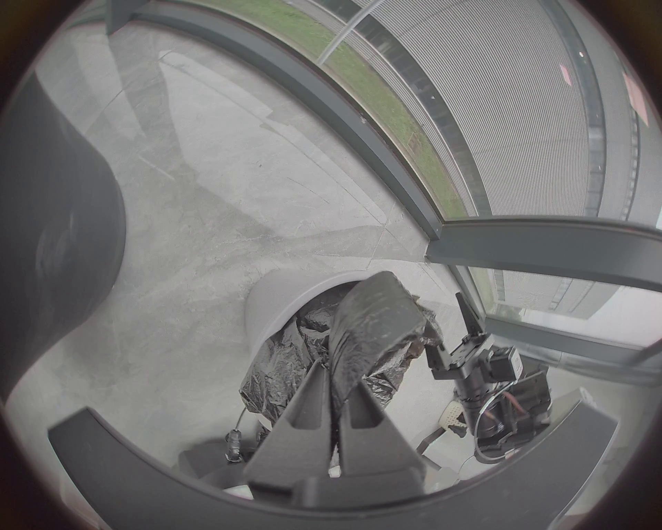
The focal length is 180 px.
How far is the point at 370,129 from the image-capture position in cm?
39.6

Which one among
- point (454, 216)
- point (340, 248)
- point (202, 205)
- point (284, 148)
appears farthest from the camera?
point (454, 216)

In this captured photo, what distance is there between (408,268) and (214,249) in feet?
1.895

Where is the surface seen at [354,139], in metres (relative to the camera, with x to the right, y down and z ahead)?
(0.059, -0.322, 0.396)

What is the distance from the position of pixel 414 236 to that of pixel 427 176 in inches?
8.42

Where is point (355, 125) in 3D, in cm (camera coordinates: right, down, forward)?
(6.0, -35.0, 37.4)

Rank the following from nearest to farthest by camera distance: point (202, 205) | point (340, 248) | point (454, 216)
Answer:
point (202, 205) → point (340, 248) → point (454, 216)

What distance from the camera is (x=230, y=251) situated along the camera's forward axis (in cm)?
31.5

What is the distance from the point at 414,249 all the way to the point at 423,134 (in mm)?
375

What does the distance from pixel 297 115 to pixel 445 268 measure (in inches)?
33.02

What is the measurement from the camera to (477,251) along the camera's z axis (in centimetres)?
51.1

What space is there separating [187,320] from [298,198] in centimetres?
33.6

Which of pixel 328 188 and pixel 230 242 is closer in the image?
pixel 230 242

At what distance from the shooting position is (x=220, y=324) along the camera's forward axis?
316 mm

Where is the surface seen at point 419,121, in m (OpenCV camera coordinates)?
(0.222, -0.364, 0.347)

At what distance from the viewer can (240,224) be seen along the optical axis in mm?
318

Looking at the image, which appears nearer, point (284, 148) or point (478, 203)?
point (284, 148)

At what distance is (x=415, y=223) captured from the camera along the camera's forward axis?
0.600 metres

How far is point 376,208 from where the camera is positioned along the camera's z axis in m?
0.493

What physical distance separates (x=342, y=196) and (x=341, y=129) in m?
0.177

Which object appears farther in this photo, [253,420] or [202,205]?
[253,420]

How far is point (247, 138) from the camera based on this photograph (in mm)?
294

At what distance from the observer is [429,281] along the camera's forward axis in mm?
697
